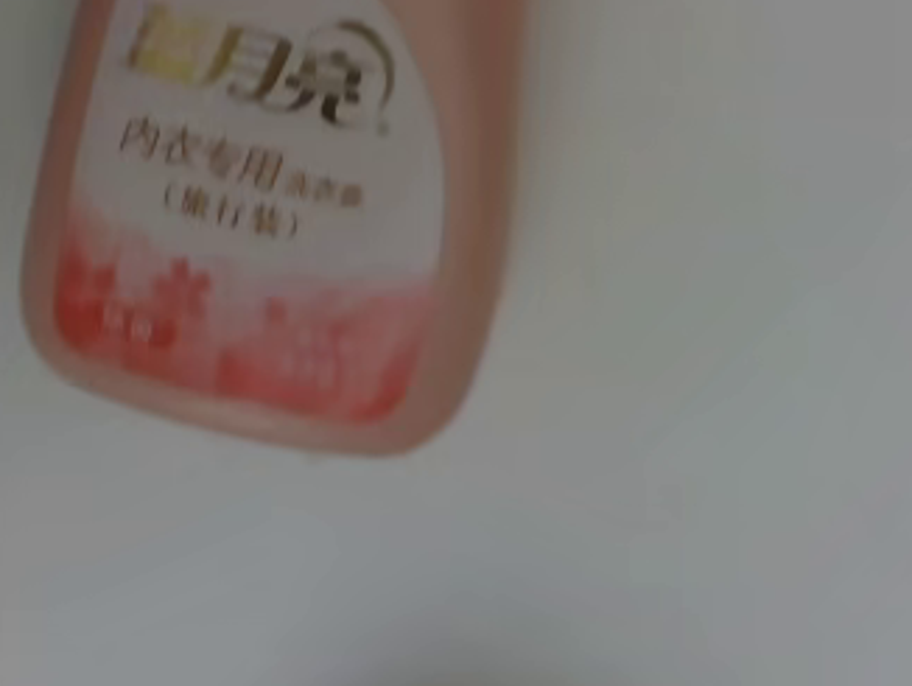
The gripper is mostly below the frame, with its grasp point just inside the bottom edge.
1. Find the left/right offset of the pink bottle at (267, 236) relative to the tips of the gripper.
left 0.9 inches
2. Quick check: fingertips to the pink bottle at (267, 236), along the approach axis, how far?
approximately 2.4 inches
